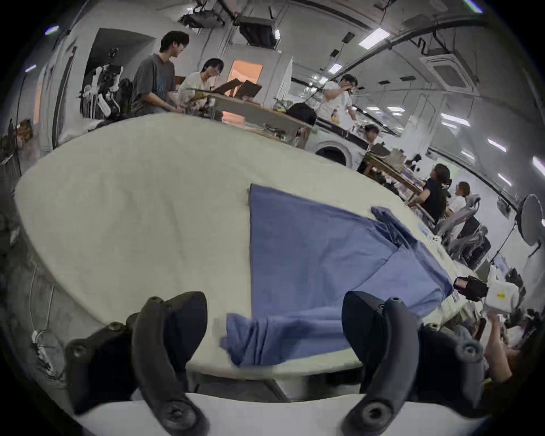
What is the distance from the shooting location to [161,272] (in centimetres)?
14.0

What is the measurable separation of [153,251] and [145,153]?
1.021 ft

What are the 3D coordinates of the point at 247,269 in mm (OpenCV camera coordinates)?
(-30, 61, 187)

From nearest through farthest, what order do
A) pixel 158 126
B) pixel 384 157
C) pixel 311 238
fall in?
pixel 311 238 < pixel 158 126 < pixel 384 157

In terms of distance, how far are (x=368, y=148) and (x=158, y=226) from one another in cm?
170.3

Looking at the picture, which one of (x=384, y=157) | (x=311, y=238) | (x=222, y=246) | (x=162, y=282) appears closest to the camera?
(x=162, y=282)

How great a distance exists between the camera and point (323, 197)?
0.423 metres

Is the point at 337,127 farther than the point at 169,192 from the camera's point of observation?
Yes

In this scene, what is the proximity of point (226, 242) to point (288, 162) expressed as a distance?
1.524 ft

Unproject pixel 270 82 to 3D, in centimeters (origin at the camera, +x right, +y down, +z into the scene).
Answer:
(-8.9, -486.4, 442.4)

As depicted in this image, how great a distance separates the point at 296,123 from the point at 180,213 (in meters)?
1.187

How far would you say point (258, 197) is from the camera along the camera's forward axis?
0.295 m

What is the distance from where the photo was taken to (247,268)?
0.616ft

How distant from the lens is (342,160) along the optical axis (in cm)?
141.3

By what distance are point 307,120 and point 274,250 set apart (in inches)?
52.61

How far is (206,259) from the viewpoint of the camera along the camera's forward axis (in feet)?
0.580

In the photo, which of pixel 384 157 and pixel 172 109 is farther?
pixel 384 157

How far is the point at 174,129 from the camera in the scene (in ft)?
1.694

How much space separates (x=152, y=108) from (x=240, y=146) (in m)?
1.112

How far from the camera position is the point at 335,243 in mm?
269

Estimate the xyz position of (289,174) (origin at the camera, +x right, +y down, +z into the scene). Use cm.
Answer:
(4.9, -13.2, 47.2)

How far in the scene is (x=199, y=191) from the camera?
0.863 ft

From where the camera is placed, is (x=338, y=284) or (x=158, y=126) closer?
(x=338, y=284)
